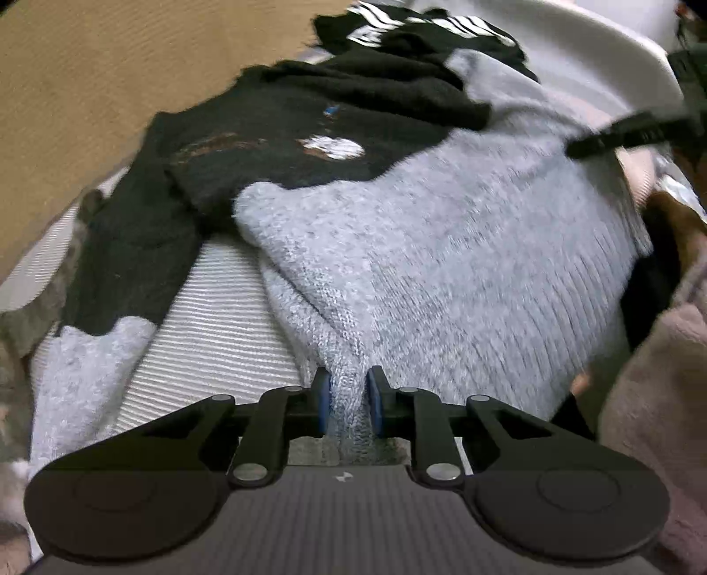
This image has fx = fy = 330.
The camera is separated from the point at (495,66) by 306 mm.
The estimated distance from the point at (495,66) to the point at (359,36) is 264 mm.
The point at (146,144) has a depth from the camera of 355 mm.
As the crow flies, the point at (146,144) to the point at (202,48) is 209 mm.
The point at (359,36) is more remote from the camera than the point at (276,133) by 94 mm.
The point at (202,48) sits 389 mm from the camera.
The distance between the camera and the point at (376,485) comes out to 59 mm.
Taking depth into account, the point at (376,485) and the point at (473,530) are 22 mm apart.
